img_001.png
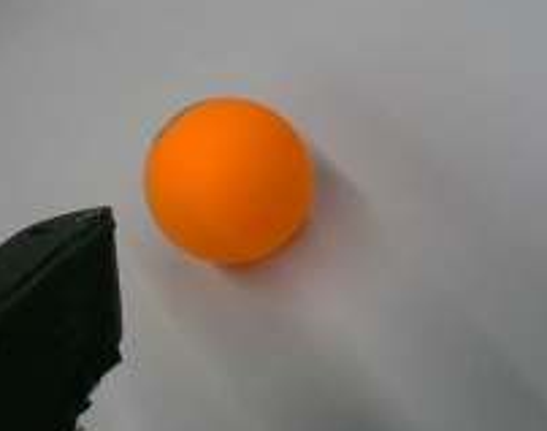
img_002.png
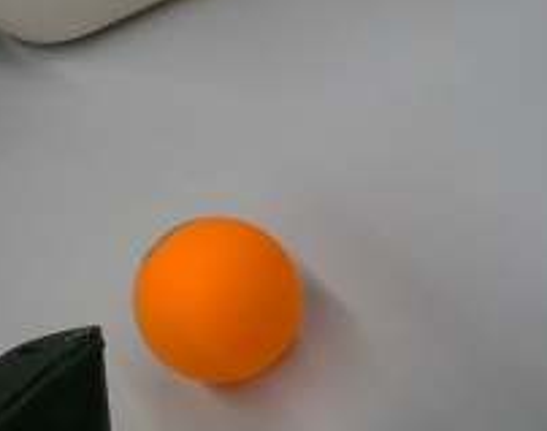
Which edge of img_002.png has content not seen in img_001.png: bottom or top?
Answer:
Top
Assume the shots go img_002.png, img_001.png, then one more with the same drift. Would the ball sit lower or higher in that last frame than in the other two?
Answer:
Higher
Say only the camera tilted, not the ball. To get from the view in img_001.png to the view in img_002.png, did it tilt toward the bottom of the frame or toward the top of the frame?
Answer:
Toward the top of the frame
